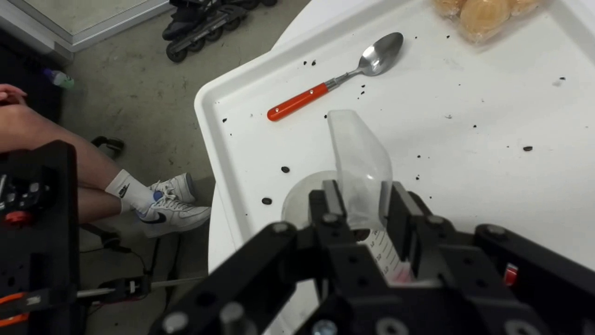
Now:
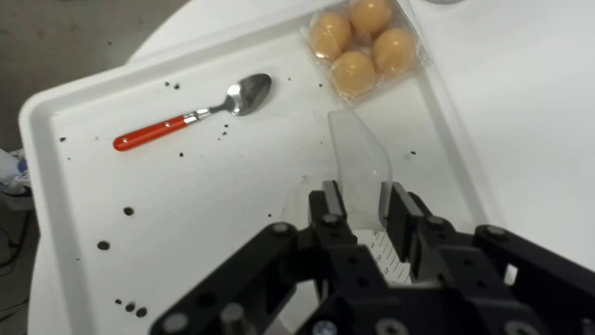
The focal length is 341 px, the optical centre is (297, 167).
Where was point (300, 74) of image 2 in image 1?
[426, 31]
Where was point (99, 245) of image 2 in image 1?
[263, 201]
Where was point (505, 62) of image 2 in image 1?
out of view
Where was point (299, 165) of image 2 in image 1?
[439, 108]
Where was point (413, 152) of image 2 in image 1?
[558, 82]
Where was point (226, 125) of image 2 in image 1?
[363, 86]
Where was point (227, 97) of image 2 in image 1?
[361, 61]
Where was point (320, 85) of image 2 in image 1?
[447, 37]
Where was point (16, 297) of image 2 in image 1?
[150, 321]
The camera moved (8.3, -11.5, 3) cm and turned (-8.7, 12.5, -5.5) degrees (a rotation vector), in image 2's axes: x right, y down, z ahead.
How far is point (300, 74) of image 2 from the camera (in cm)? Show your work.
In image 1: (426, 31)
Lens distortion: small
Without the rotation = (426, 31) rotated by (8.7, -12.5, 5.5) degrees = (367, -13)
Disparity in y = -13 - 74 = -87 px
Pixels from centre = -13 - 167 = -180 px
Depth = (focal length * move down - pixels from centre * move ahead) / disparity = (341 * (-11.5) - (-180) * 3) / (-87) = (-3921.5 - (-540)) / (-87) = -3381.5 / (-87) = 38.9 cm
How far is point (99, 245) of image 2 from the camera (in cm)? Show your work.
In image 1: (263, 201)
Lens distortion: small
Without the rotation = (263, 201) rotated by (8.7, -12.5, 5.5) degrees = (184, 142)
Disparity in y = 142 - 245 = -103 px
Pixels from centre = 142 - 167 = -25 px
Depth = (focal length * move down - pixels from centre * move ahead) / disparity = (341 * (-11.5) - (-25) * 3) / (-103) = (-3921.5 - (-75)) / (-103) = -3846.5 / (-103) = 37.3 cm
